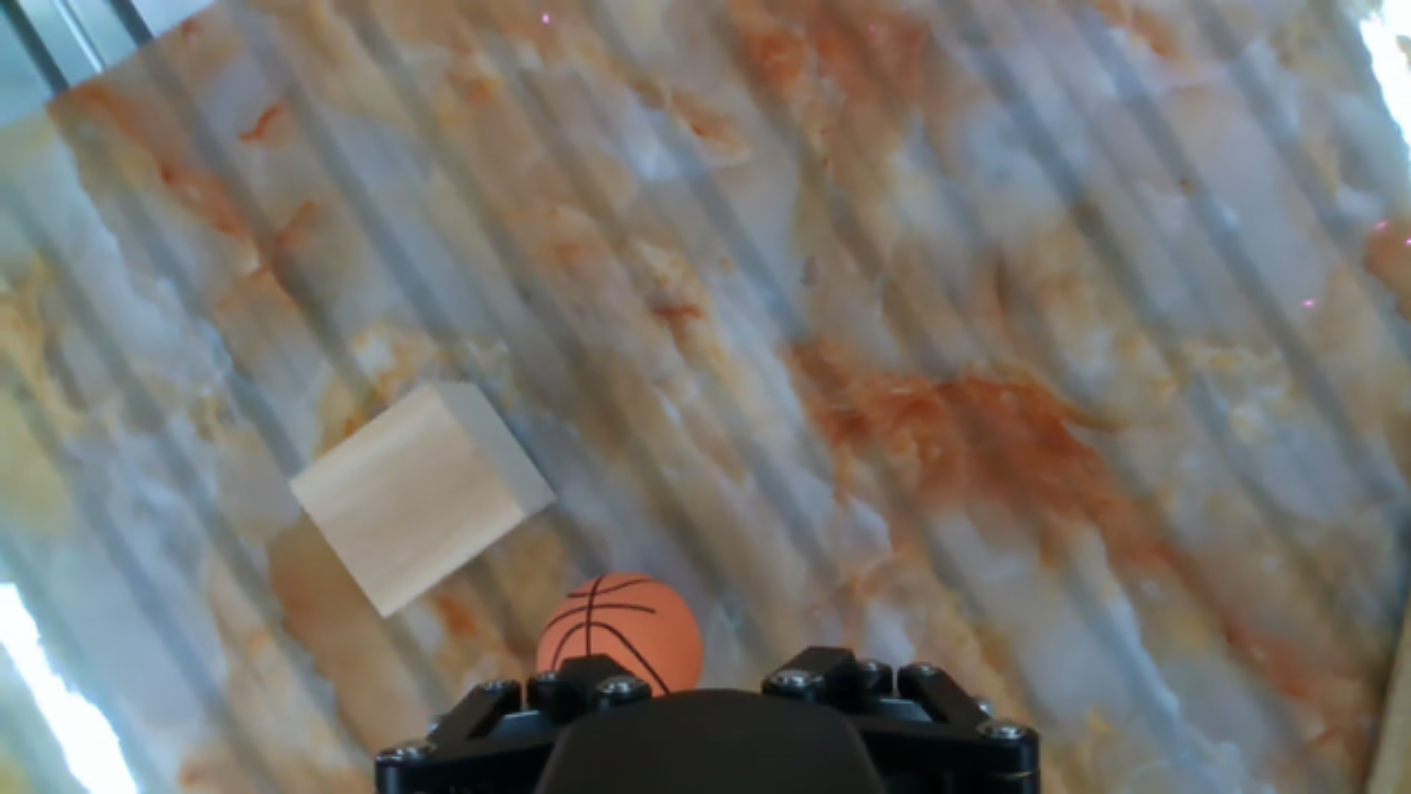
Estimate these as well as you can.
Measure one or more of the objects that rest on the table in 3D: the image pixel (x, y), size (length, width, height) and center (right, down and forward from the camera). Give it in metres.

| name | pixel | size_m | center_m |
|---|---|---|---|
| beige wooden block | [426, 486] | [0.068, 0.058, 0.063] | [-0.100, 0.034, 0.376] |

